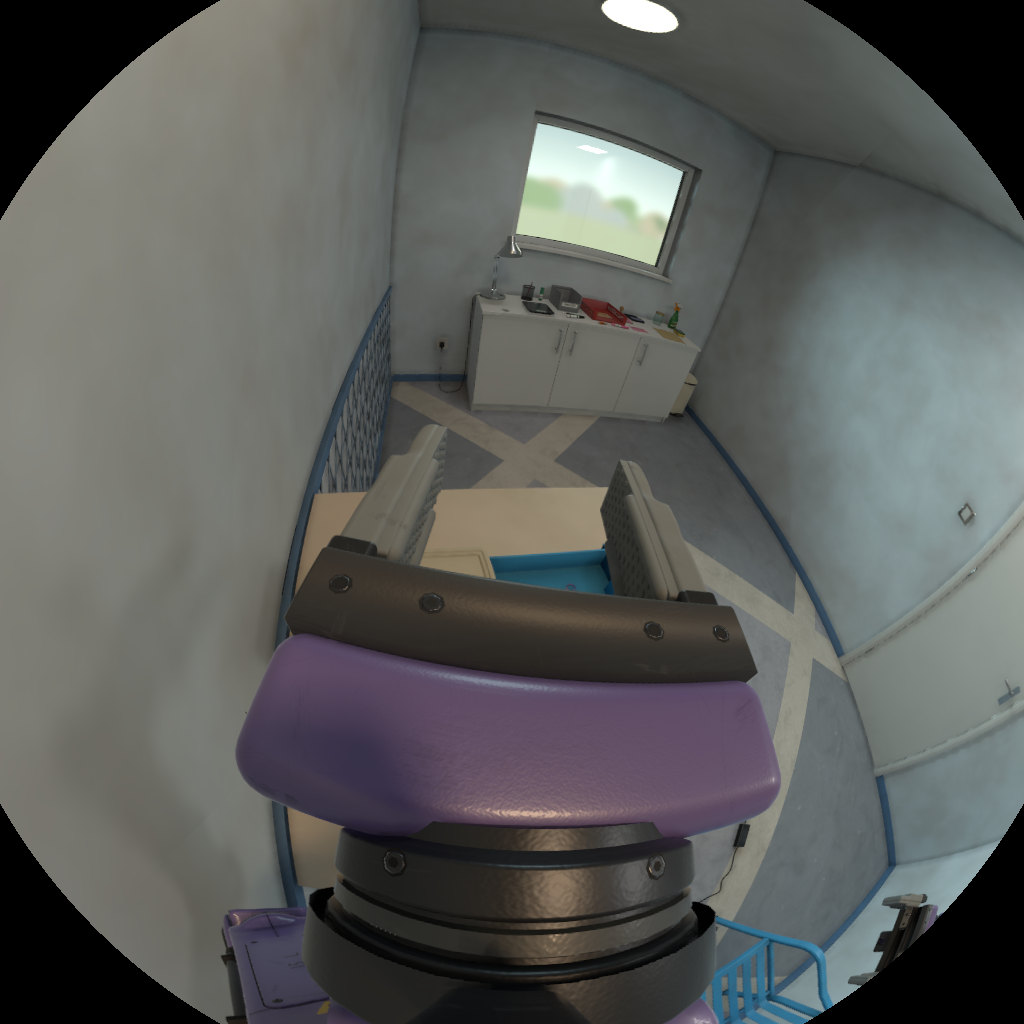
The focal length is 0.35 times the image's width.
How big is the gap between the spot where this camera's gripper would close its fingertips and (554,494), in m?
0.718

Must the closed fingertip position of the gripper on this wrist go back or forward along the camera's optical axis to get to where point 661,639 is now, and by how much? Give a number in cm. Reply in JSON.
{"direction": "back", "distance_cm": 9.0}

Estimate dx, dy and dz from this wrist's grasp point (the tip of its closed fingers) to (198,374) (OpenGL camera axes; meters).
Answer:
(-0.390, 0.150, -0.138)

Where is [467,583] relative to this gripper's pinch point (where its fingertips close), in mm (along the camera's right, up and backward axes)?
(-16, -32, 86)

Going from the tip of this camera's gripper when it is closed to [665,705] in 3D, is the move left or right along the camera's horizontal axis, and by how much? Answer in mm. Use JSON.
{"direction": "right", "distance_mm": 19}

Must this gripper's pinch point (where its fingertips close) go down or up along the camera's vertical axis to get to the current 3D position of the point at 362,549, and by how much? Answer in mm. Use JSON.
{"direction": "down", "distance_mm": 27}

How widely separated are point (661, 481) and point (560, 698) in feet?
7.763

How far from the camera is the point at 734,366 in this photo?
7.609 ft

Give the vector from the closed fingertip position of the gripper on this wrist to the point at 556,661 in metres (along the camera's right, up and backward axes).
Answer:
(0.000, -0.043, 0.096)

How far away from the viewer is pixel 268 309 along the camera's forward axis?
44.7 centimetres

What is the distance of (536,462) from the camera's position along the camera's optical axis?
6.884 ft

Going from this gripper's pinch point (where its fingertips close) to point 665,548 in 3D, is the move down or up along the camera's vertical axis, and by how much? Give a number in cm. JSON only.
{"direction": "down", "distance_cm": 2.9}

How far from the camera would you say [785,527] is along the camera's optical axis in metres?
1.982

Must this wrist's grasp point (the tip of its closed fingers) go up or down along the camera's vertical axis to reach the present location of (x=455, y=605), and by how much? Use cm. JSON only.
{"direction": "down", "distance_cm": 3.5}

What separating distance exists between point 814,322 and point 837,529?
1.360 meters

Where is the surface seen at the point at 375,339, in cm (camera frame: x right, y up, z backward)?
(-72.1, 91.1, -163.1)

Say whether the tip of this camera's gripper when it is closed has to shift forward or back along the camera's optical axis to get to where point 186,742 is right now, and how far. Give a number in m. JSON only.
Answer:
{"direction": "forward", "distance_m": 0.054}

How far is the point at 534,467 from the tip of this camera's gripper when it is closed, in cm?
193.2

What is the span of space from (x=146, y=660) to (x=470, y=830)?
390 mm

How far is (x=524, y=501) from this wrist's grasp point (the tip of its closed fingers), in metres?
0.680
